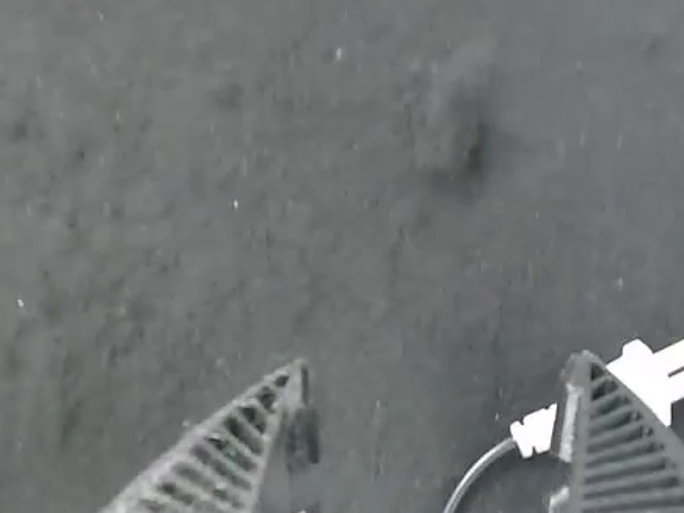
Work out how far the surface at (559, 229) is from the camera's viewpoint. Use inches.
About 7.8 inches from the camera.

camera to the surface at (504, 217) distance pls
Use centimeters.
It's about 20.0 centimeters away.

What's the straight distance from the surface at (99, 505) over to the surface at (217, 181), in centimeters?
Best guess: 9.1 centimeters.

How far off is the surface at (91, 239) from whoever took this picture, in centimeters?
The surface at (91, 239) sits about 20.2 centimeters away.

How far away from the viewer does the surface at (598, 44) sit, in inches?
8.5 inches, roughly.

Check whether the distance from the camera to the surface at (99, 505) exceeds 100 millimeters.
Yep.

